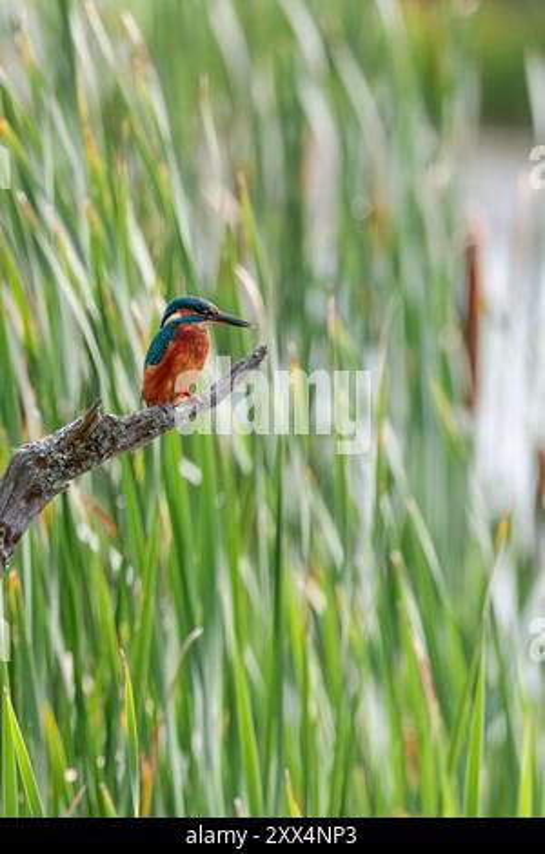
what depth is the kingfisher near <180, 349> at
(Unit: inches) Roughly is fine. 89 in, roughly.
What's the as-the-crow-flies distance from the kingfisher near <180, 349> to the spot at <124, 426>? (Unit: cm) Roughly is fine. Roughly 17 cm in a straight line.
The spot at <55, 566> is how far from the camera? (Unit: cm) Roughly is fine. That's 330 cm.
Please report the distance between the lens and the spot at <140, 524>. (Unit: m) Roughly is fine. I'd estimate 3.20 m.
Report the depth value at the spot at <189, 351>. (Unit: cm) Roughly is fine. Roughly 226 cm from the viewpoint.
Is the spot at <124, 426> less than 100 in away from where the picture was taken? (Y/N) Y
